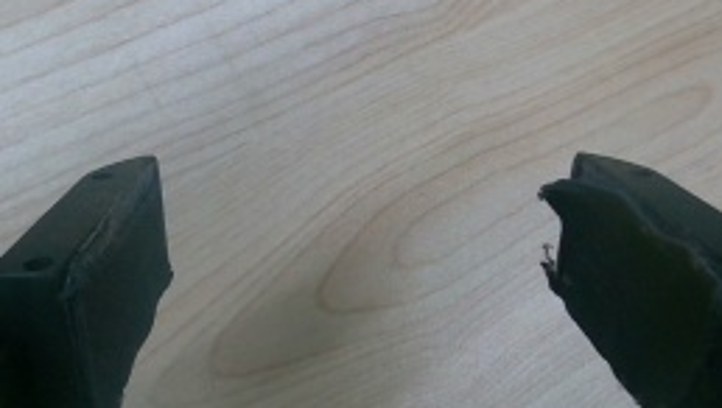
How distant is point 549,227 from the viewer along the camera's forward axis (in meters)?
0.16

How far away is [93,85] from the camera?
0.15m

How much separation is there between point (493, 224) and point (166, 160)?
0.277ft

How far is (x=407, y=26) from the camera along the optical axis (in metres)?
0.17

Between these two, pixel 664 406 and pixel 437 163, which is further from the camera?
pixel 437 163

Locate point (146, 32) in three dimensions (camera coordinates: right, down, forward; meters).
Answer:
(-0.055, -0.044, 0.154)

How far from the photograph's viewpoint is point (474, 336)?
0.498 feet

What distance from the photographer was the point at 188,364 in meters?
0.14

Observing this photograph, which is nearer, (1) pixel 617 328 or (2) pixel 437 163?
(1) pixel 617 328

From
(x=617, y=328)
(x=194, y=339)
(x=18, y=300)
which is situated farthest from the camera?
(x=194, y=339)

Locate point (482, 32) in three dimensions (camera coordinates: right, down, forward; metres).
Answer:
(0.033, -0.047, 0.170)

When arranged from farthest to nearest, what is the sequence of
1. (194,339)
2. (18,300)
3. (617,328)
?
(194,339)
(617,328)
(18,300)

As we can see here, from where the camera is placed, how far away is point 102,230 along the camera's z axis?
80 millimetres

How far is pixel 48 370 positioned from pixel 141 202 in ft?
0.10

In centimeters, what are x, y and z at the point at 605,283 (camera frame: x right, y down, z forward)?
(3.7, 1.2, 9.5)

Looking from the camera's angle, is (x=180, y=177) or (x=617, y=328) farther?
(x=180, y=177)

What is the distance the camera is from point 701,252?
0.08 m

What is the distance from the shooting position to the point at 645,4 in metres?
0.18

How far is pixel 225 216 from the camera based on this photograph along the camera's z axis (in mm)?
148

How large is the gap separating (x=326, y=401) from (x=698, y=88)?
0.14 m

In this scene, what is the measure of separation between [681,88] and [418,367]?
0.11 m

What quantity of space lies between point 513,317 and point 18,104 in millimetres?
134
